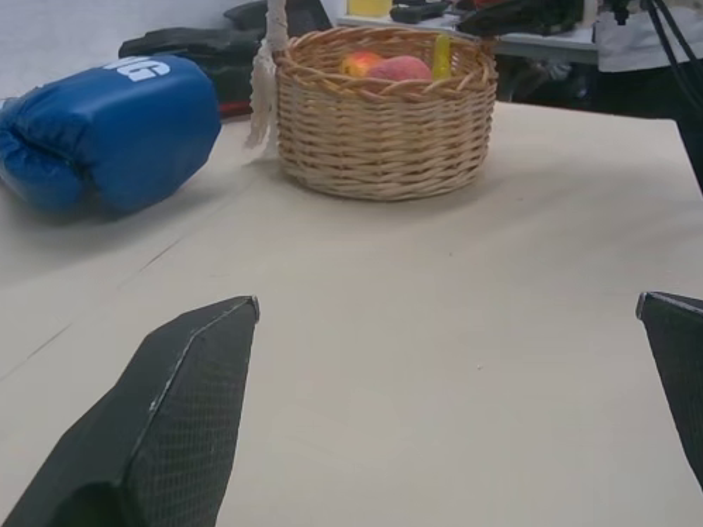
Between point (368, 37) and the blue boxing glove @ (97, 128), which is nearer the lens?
Pretty sure it's the blue boxing glove @ (97, 128).
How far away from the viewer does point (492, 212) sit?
Somewhere near 44.9 centimeters.
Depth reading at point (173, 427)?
Maybe 6.7 centimeters.
